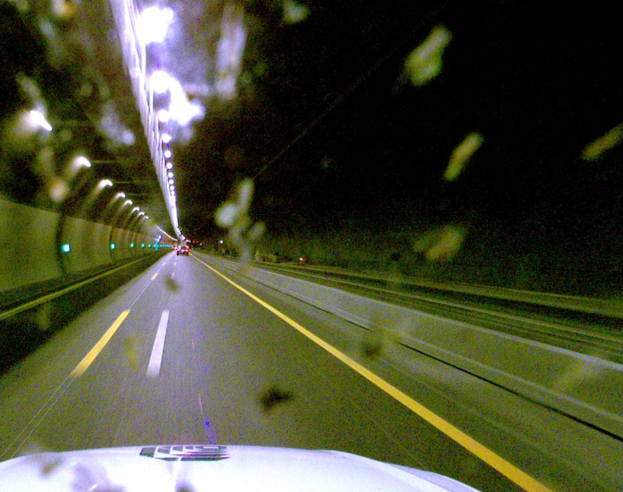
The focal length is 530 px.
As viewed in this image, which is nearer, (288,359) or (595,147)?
(288,359)

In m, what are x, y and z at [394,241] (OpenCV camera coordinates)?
(3.78, -0.24, 28.89)

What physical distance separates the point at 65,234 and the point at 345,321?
2002 centimetres

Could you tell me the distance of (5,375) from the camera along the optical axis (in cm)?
564

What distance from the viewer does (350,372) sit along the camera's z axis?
6.60m

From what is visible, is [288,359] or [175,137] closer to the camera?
[288,359]

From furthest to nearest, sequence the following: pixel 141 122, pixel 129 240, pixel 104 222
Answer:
pixel 129 240, pixel 104 222, pixel 141 122

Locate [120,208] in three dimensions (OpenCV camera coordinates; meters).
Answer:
(-15.89, -3.10, 42.06)

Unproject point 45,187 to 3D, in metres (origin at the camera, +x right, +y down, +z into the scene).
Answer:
(-10.69, -2.36, 19.62)

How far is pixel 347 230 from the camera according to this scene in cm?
3585

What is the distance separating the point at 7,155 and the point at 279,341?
1127cm

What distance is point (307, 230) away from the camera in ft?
151

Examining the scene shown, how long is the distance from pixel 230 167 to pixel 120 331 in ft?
118

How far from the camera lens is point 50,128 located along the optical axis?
16007 millimetres

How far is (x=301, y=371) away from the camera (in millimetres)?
6587

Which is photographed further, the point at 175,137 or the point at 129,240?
the point at 129,240

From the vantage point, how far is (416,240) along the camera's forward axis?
26466 millimetres

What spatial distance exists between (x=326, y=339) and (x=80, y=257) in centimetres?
2500

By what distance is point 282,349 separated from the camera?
7.75m

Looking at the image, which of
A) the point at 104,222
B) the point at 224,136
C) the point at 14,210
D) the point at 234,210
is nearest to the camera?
the point at 14,210

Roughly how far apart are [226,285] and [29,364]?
1329cm

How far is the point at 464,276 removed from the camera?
22222 millimetres

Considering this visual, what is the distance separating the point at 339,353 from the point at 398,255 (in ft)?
68.7
